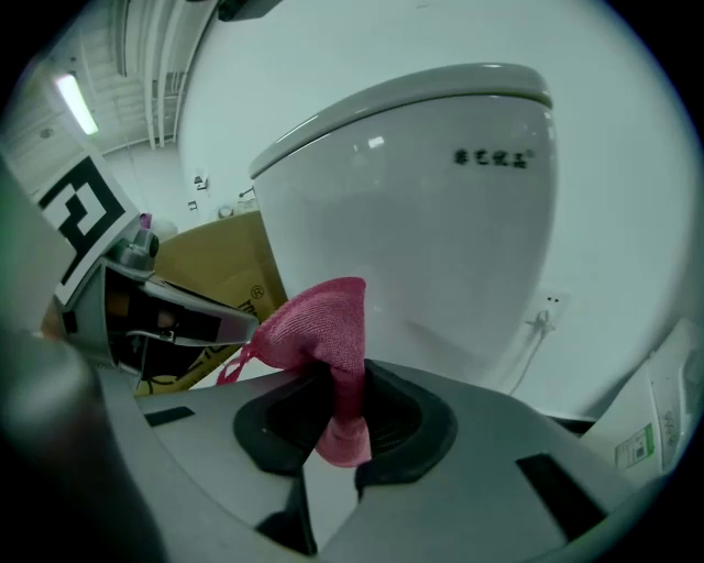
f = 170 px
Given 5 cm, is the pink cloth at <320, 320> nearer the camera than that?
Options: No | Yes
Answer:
No
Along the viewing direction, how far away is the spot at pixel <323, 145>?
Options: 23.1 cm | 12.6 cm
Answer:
12.6 cm
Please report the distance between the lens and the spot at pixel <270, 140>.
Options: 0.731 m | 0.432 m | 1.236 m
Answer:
0.432 m
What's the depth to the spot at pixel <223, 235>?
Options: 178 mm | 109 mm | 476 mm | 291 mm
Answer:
291 mm
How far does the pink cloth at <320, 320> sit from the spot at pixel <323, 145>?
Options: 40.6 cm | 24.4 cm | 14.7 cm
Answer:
14.7 cm
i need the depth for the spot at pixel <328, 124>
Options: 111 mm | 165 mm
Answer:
111 mm
